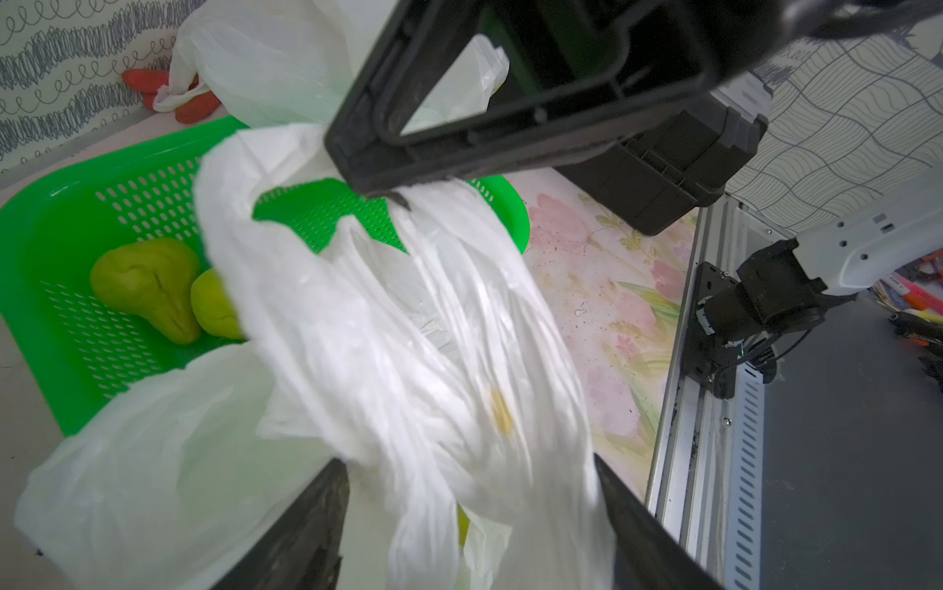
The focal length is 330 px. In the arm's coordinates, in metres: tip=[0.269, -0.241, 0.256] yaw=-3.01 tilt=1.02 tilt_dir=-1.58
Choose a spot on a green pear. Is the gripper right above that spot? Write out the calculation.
Green pear: at (142, 277)
Spot straight below the gripper: (405, 489)
Gap right in the image: about -0.220 m
Gap up in the image: about 0.132 m
Image right, in the arm's axes = (cos(yaw), sin(yaw)) = (cos(-3.01), sin(-3.01)) = (-0.991, -0.131)
Image up, in the arm's axes = (-sin(yaw), cos(yaw)) = (0.131, -0.991)
Move = gap right * image right + gap up * image up = -0.220 * (-0.991, -0.131) + 0.132 * (0.131, -0.991) = (0.235, -0.102) m
Goal = tip + move = (0.269, -0.241) + (0.235, -0.102) = (0.504, -0.343) m
Length of the move = sqrt(0.235^2 + (-0.102)^2) = 0.256 m
Lined up (within 0.02 m)? 0.256 >= 0.02, so no
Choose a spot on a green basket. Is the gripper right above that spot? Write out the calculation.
Green basket: at (116, 199)
Spot straight below the gripper: (405, 489)
Gap right in the image: about -0.259 m
Gap up in the image: about 0.193 m
Image right, in the arm's axes = (cos(yaw), sin(yaw)) = (cos(-3.01), sin(-3.01)) = (-0.991, -0.131)
Image up, in the arm's axes = (-sin(yaw), cos(yaw)) = (0.131, -0.991)
Move = gap right * image right + gap up * image up = -0.259 * (-0.991, -0.131) + 0.193 * (0.131, -0.991) = (0.282, -0.157) m
Goal = tip + move = (0.269, -0.241) + (0.282, -0.157) = (0.551, -0.398) m
Length of the move = sqrt(0.282^2 + (-0.157)^2) = 0.323 m
Lined up (within 0.02 m)? 0.323 >= 0.02, so no
